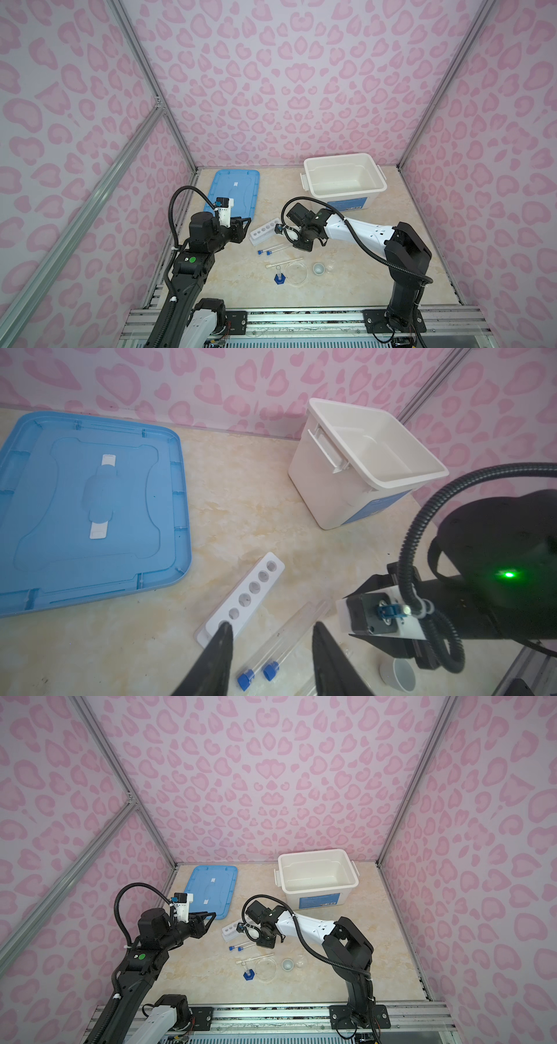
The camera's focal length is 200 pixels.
> if the hand moves 8 centimeters straight ahead, does it still fall short of the rack at pixel (243, 598)
Yes.
> Give the horizontal offset in the image from the fingertips to the rack at pixel (243, 598).
Left: 3.5 centimeters.
